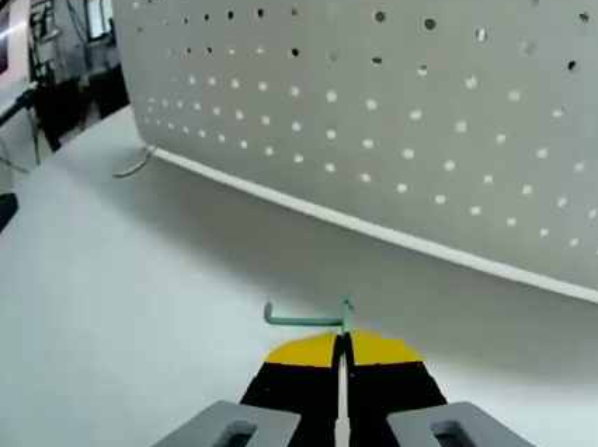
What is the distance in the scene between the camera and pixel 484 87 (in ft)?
0.374

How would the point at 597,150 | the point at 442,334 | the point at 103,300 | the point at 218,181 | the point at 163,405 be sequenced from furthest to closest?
the point at 218,181, the point at 103,300, the point at 442,334, the point at 163,405, the point at 597,150

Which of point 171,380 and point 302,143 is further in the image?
point 302,143

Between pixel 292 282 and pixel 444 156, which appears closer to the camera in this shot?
pixel 444 156

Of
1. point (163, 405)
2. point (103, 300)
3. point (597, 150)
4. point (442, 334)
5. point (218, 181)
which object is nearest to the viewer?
point (597, 150)

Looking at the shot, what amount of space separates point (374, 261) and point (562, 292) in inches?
6.02

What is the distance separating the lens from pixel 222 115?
225mm

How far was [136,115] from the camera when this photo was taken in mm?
304

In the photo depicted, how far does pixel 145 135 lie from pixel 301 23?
258 mm

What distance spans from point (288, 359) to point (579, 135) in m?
0.169

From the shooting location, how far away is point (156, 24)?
19.7 cm

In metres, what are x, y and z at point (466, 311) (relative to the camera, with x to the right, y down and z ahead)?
(0.105, 0.060, 0.164)

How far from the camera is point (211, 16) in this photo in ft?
0.547

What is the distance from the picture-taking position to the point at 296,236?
8.85 inches

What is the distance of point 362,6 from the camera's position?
0.390 ft

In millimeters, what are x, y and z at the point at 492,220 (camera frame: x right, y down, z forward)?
(120, 1, 159)

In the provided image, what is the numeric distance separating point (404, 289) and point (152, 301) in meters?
0.173

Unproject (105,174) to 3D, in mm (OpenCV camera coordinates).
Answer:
(-242, -53, 310)

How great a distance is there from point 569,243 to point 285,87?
0.216 m

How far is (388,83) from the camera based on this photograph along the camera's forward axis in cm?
14.2

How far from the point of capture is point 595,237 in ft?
0.392

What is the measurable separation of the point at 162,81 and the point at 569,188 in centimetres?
33.3

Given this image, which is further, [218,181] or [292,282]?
[218,181]
